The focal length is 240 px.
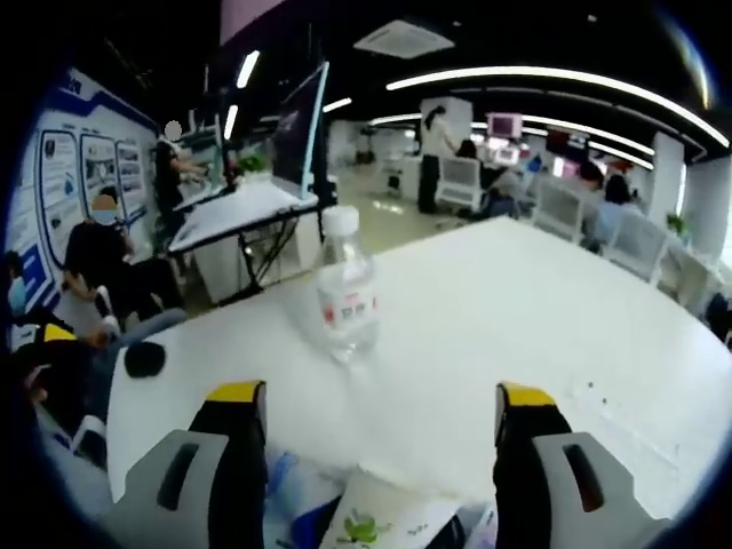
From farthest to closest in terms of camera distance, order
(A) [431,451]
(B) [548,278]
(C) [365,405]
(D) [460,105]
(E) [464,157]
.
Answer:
(D) [460,105] > (E) [464,157] > (B) [548,278] > (C) [365,405] > (A) [431,451]

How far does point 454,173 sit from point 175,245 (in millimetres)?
2532

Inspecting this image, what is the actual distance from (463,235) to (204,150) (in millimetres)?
4355

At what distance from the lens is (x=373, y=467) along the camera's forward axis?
6.66 inches

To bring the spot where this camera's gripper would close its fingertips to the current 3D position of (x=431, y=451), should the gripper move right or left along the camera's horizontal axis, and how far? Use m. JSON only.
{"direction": "right", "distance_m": 0.039}

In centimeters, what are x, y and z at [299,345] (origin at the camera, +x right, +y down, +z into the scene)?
(-10.4, 8.8, 30.2)

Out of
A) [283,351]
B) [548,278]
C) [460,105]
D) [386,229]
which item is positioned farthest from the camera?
[460,105]

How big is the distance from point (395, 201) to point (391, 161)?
0.894 m

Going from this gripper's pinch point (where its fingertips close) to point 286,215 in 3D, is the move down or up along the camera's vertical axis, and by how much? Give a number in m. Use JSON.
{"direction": "up", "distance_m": 0.156}

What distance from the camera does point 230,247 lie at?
1433mm

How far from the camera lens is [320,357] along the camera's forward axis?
287 millimetres

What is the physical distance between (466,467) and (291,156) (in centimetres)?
54.6

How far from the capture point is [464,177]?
2230mm

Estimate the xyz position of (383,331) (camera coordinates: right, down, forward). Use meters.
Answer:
(0.008, 0.071, 0.327)

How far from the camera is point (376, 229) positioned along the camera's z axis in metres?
2.897

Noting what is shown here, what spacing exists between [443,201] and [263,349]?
258.0 centimetres

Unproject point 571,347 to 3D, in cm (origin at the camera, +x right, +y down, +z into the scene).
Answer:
(28.9, 10.1, 26.6)

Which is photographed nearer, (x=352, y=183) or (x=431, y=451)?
(x=431, y=451)

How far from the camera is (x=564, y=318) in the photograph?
12.70 inches

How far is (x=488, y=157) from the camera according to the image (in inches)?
112.18

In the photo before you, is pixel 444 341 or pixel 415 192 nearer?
pixel 444 341

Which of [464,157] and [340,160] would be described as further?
[340,160]

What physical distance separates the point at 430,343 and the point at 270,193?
1.432 feet

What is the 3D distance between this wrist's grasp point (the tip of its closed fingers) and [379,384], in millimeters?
138

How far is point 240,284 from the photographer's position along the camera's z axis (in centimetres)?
157.8

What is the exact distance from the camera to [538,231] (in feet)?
2.269

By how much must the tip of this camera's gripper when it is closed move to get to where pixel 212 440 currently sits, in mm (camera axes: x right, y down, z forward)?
(-63, -5, -78)
